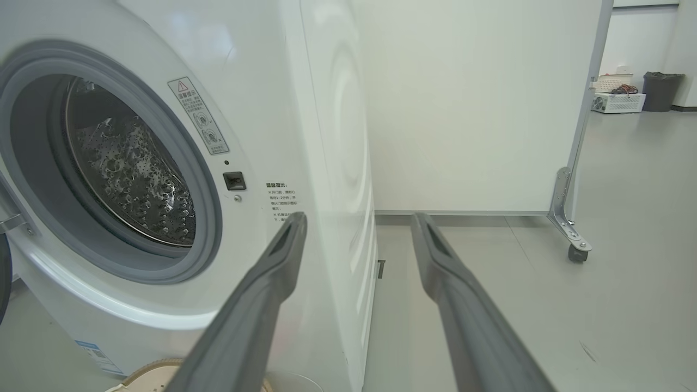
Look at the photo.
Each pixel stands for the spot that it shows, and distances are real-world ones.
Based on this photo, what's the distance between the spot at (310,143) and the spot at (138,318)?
About 0.422 m
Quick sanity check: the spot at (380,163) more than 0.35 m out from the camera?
Yep
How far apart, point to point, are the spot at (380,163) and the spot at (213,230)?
About 0.648 m
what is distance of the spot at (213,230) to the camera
About 0.325 m
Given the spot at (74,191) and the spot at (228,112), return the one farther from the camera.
The spot at (74,191)
